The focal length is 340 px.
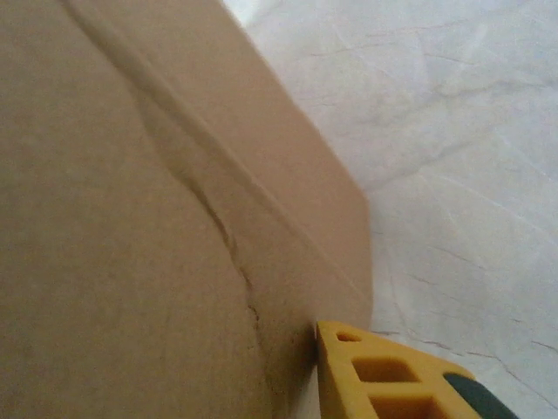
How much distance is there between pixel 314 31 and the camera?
0.765ft

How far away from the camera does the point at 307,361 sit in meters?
0.093

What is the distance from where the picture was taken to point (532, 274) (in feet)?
0.455

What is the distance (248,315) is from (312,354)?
0.099ft

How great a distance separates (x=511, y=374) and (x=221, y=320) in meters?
0.132

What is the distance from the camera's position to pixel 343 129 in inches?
8.03

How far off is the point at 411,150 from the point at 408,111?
0.89 inches

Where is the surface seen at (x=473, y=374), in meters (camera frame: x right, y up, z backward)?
(0.084, -0.069, -0.143)

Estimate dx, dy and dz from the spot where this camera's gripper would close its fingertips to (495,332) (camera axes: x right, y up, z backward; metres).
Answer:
(0.091, -0.016, -0.049)

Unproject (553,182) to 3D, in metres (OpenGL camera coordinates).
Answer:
(0.115, 0.012, -0.141)

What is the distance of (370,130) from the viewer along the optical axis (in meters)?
0.194

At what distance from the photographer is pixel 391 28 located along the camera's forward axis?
19.9 centimetres

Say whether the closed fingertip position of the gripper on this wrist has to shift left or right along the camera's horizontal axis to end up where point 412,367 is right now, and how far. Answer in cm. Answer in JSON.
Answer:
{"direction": "right", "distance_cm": 2.5}

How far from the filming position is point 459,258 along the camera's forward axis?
6.11 inches

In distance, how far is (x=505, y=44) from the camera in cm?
16.2

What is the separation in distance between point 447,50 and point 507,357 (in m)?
0.149

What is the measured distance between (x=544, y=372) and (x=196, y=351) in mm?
141

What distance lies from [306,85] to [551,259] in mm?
164

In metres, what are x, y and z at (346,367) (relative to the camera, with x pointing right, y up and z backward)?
(0.014, -0.030, -0.066)

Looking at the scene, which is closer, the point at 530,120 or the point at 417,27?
the point at 530,120

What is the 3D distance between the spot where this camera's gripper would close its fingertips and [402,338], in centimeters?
9.5

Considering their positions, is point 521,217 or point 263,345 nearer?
point 263,345

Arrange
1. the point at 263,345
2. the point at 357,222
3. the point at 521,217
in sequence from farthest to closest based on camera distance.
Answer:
the point at 357,222, the point at 521,217, the point at 263,345

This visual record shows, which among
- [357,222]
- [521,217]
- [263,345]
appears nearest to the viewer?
[263,345]

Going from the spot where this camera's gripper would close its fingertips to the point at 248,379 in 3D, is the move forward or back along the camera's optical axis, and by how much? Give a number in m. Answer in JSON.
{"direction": "back", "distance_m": 0.021}

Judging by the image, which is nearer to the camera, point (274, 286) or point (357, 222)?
point (274, 286)

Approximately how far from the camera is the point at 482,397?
55 millimetres
